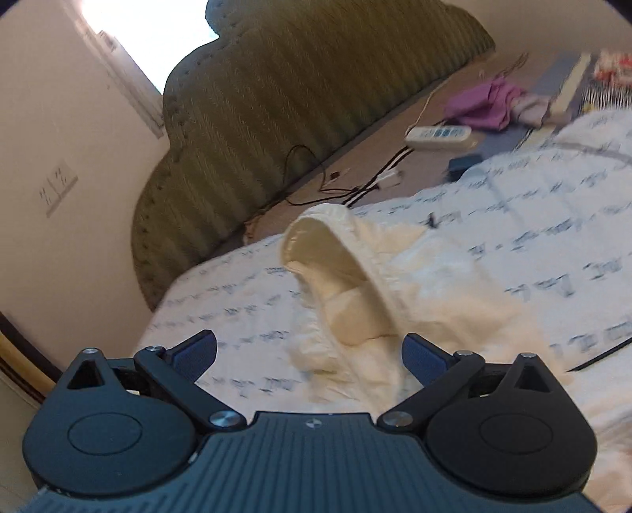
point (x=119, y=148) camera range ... 28 in
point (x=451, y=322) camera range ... 7 in
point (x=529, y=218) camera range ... 10 in
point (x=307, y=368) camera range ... 10 in
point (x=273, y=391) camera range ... 12 in
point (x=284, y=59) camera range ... 30 in
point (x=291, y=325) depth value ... 14 in
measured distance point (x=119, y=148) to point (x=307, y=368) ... 34 in
